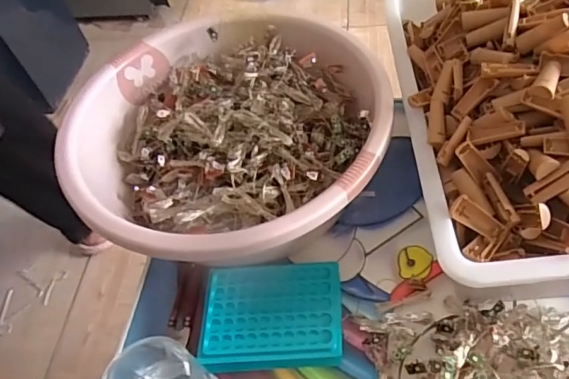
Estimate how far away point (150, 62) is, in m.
0.49
